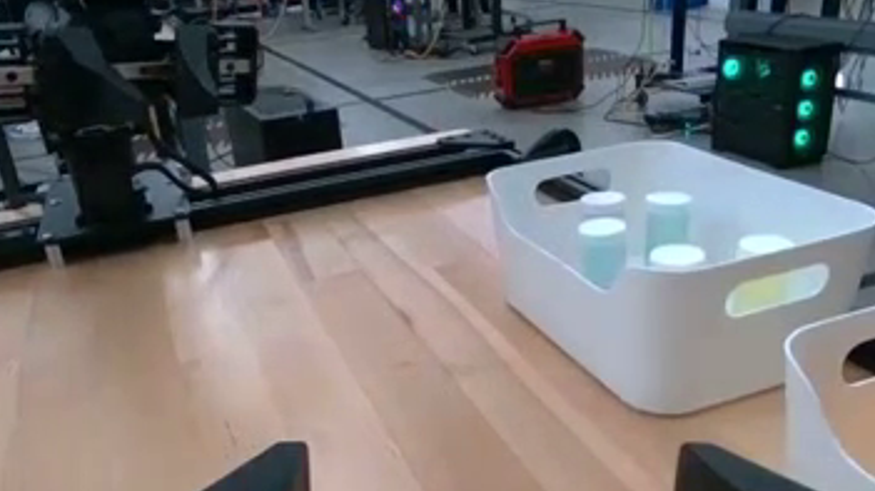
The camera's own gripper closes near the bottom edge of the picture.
The forward offset of the round white cap seen at (x=597, y=228) from the gripper's fingertips along the gripper's pointing direction is 38 cm.
The fingertips would draw level with the white bin seen at (x=679, y=357) after a forward move of 26 cm.
In this image, the round white cap seen at (x=597, y=228) sits on the gripper's right.
Taken left-right from the claw, the white bin seen at (x=679, y=357) is located 11 cm to the right.
